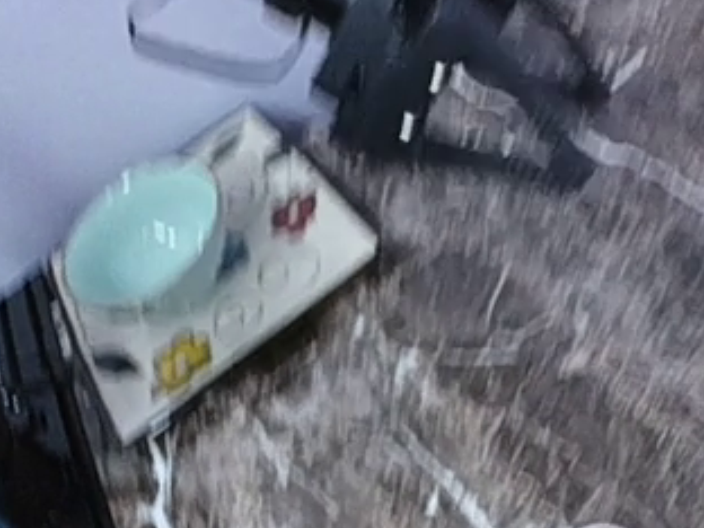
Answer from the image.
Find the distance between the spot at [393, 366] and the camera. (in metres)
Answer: 0.440 m
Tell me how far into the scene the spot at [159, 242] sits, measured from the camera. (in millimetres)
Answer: 511 mm
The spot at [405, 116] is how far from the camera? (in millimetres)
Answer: 251 mm
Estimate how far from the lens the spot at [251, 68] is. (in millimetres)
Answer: 598 mm
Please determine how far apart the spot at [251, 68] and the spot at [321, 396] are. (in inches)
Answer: 11.2 in
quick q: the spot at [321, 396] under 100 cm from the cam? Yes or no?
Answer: yes
